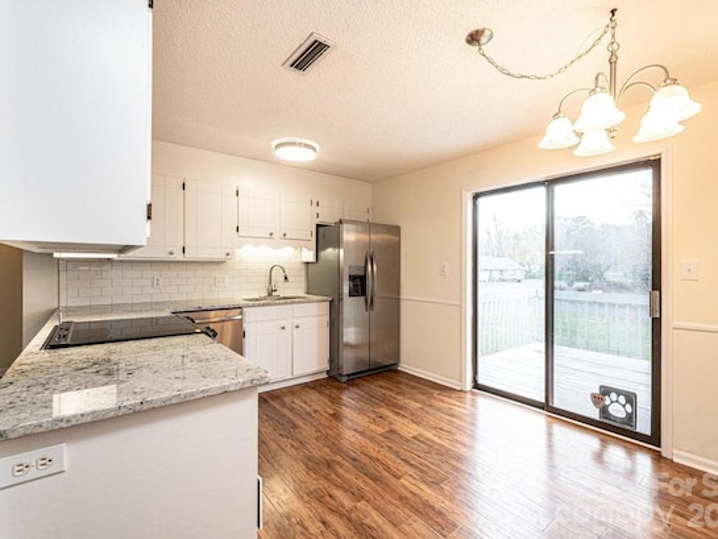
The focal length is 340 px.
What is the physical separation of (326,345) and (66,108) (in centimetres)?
325

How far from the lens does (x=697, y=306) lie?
218 centimetres

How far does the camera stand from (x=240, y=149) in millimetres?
3502

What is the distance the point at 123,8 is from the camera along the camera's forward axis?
3.69 feet

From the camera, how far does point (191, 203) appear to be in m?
3.40

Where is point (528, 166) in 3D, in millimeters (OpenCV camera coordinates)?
(1543, -931, 3044)

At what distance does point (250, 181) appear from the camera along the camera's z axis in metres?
3.83

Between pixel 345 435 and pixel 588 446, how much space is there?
178 centimetres

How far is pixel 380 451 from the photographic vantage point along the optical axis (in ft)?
7.85

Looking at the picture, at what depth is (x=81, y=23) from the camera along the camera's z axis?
41.2 inches

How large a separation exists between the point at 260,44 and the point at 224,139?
5.13ft

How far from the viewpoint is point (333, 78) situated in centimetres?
214

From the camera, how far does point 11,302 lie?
13.2ft

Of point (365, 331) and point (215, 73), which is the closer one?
point (215, 73)

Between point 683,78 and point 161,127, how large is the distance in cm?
383

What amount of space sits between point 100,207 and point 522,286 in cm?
329

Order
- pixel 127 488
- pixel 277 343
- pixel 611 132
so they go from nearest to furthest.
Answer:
1. pixel 127 488
2. pixel 611 132
3. pixel 277 343

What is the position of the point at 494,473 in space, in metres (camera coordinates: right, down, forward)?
(0.86, 1.28, 2.12)

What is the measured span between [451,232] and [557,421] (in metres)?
2.02

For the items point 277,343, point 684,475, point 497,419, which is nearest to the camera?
point 684,475

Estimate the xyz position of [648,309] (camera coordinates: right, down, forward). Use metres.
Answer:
(2.13, 0.29, 2.45)

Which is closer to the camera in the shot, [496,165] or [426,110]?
[426,110]
